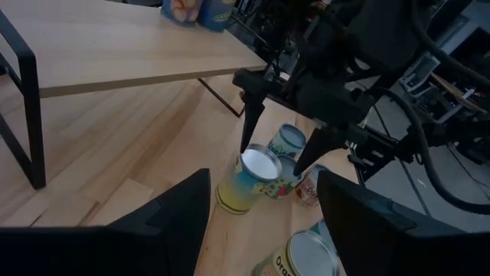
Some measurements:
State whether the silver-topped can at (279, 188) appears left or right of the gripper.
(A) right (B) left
A

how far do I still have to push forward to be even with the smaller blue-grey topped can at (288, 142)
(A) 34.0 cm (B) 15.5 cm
A

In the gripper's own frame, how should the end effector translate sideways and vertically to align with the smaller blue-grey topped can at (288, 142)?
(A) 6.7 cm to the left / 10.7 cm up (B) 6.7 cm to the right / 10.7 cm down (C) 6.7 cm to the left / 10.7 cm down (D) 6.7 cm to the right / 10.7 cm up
B

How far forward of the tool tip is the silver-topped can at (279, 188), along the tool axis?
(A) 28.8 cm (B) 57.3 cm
A

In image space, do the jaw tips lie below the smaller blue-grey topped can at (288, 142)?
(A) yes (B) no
A

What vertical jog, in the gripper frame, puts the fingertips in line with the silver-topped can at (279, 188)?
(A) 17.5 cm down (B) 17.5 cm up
A

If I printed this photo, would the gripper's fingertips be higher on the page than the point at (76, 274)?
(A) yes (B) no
A

